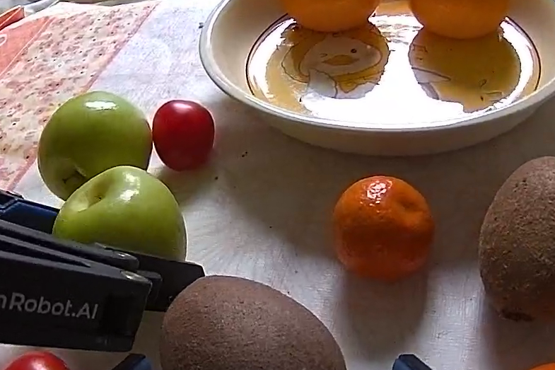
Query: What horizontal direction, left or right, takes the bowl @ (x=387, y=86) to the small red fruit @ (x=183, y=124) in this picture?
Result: left
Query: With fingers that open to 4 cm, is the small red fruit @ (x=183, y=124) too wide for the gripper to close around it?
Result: no
